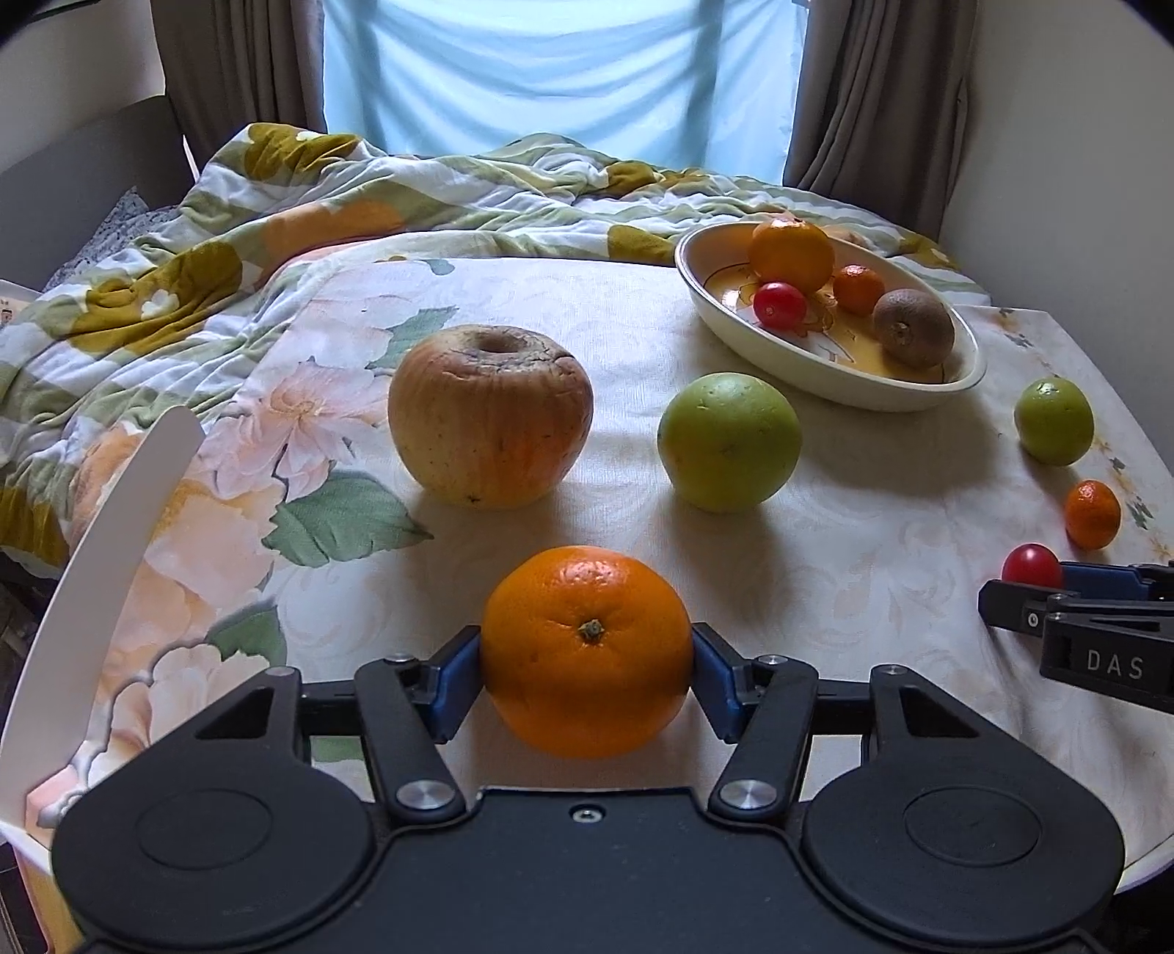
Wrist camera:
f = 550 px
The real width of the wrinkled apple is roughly 0.068 m.
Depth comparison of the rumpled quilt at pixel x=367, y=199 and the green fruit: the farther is the rumpled quilt.
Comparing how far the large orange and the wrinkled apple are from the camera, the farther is the wrinkled apple.
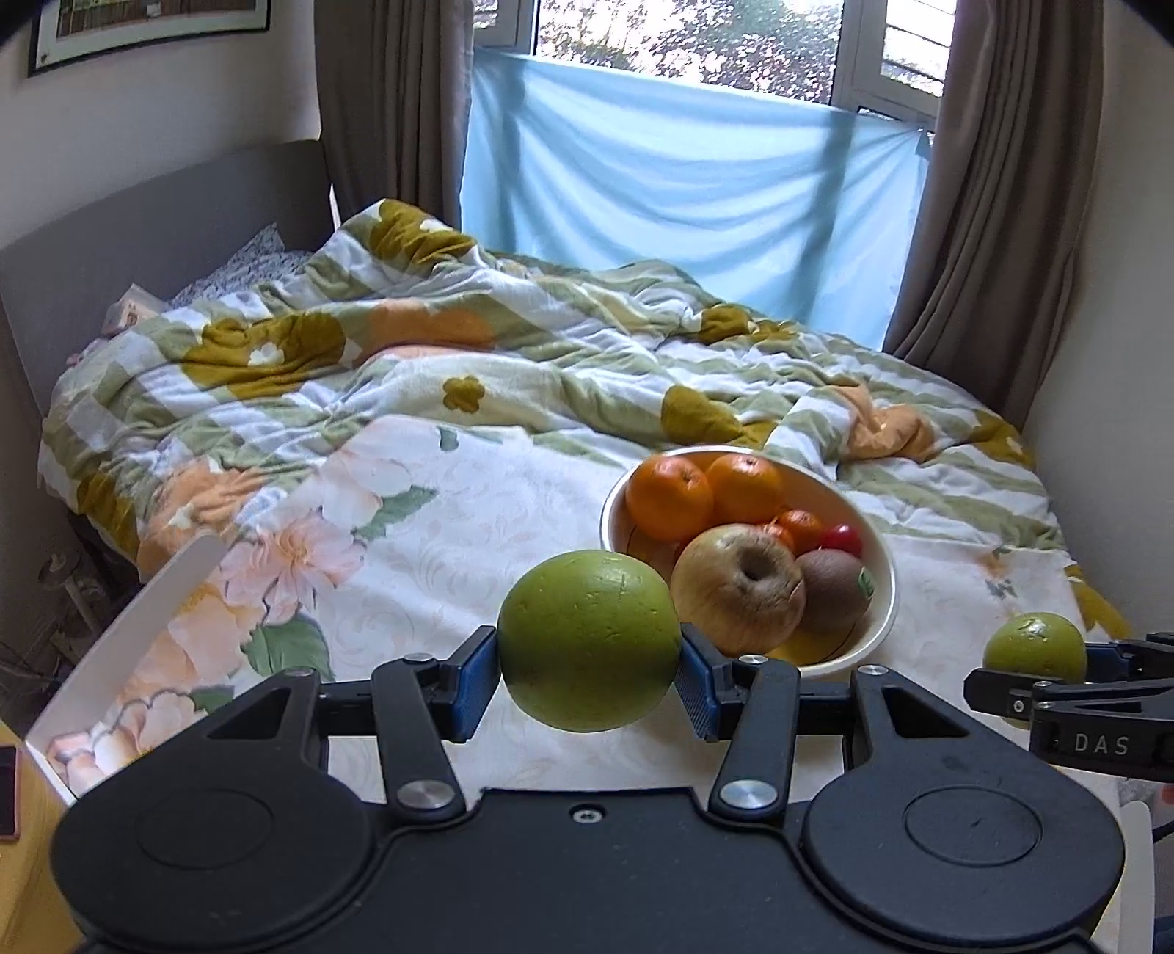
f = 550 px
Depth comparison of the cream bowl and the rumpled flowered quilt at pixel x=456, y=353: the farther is the rumpled flowered quilt.
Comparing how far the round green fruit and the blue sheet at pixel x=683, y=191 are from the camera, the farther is the blue sheet.
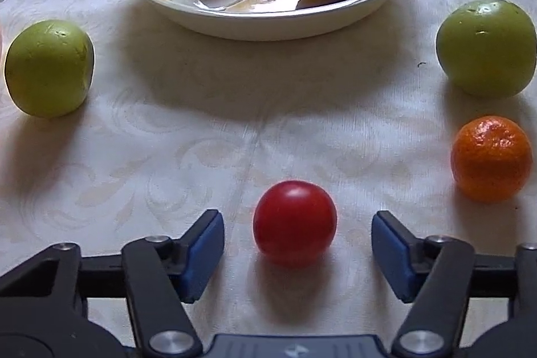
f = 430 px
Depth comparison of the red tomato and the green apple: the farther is the green apple.
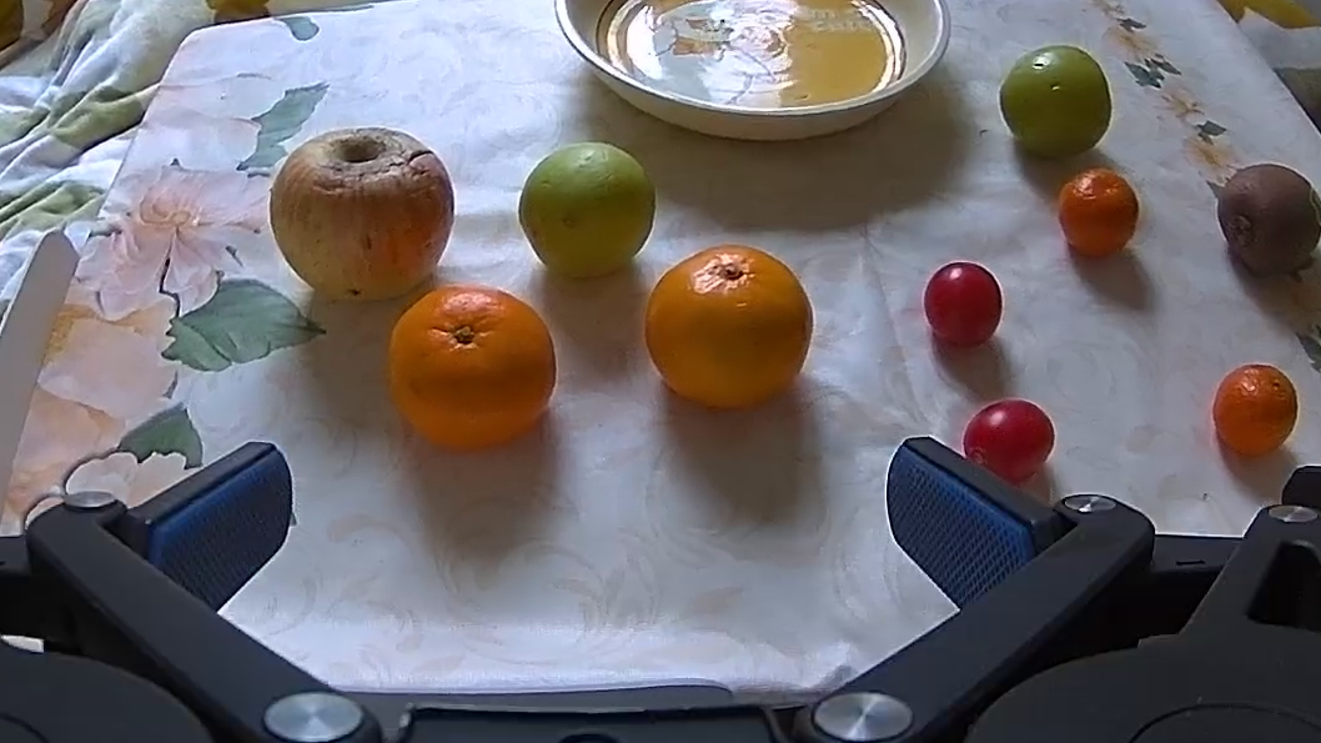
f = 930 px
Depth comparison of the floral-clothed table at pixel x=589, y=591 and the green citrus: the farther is the green citrus.
